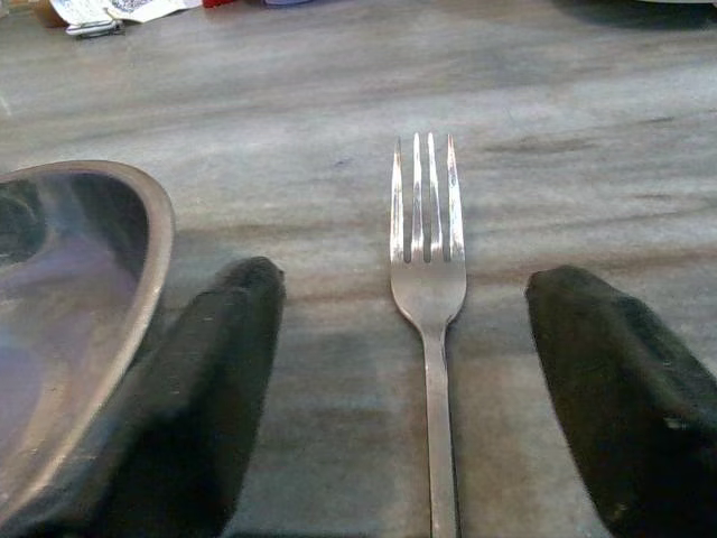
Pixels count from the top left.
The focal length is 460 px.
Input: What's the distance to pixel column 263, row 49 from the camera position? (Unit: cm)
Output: about 31.6 cm
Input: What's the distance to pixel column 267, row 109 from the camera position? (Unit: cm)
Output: about 24.2 cm
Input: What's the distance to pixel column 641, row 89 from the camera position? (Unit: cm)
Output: about 21.7 cm
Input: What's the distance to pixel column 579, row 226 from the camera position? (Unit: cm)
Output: about 14.9 cm
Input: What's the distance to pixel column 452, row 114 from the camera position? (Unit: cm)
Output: about 21.6 cm
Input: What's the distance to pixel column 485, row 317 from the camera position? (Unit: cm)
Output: about 12.6 cm
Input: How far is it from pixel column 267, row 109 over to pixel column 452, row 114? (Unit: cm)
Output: about 9.7 cm
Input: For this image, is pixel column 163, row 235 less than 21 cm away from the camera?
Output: yes
